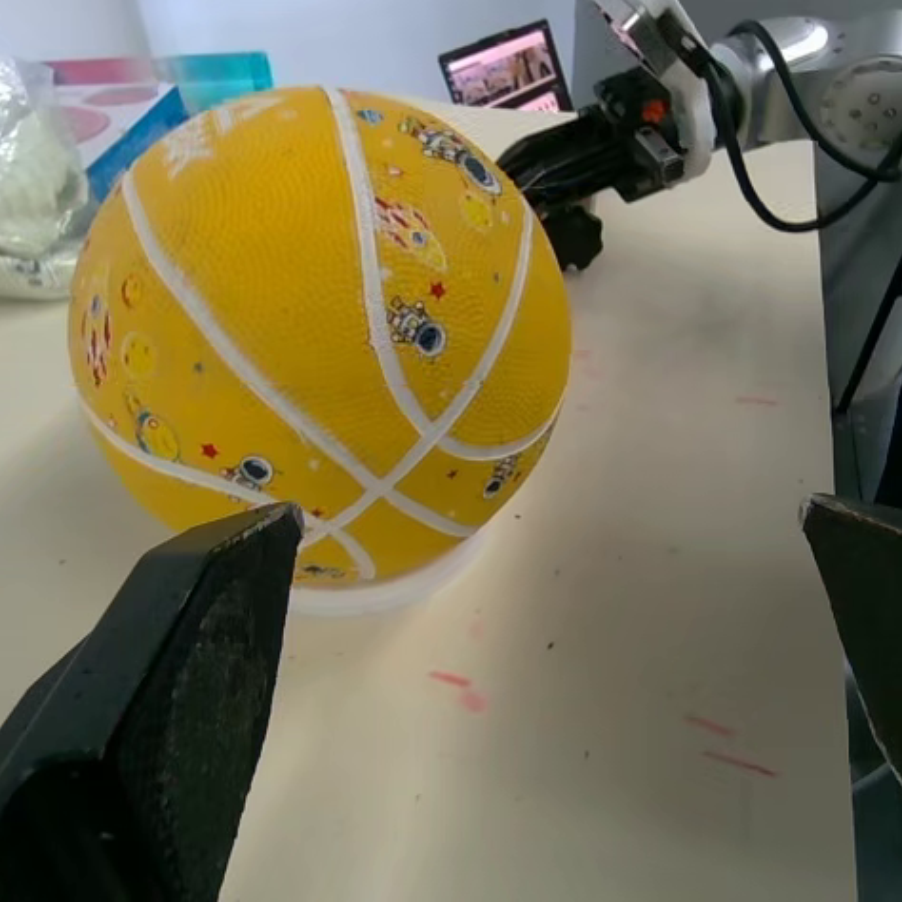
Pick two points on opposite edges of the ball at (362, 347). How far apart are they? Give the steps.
Physical size: about 14.4 cm
Edge pixels: (91, 226), (550, 432)
Apparent size = sqrt((550 - 91)^2 + (432 - 226)^2) = 503 px
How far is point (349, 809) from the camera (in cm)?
22.2
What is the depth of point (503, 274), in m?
0.205
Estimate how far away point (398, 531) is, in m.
0.215
